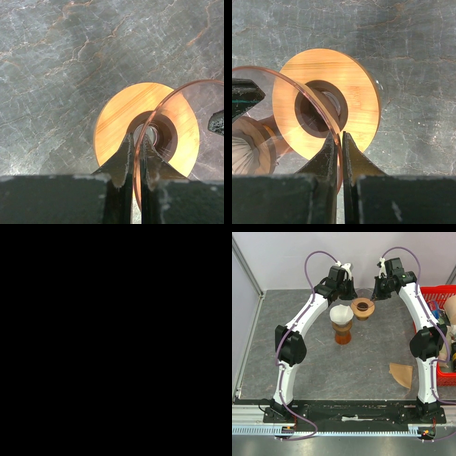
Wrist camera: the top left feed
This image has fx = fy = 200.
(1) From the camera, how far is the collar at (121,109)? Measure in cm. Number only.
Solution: 19.8
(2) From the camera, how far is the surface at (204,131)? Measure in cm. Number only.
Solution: 39.2
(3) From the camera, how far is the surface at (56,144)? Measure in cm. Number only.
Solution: 32.3
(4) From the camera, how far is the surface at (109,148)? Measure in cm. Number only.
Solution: 19.2
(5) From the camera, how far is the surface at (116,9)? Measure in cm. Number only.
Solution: 36.0
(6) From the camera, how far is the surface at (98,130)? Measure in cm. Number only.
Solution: 19.3
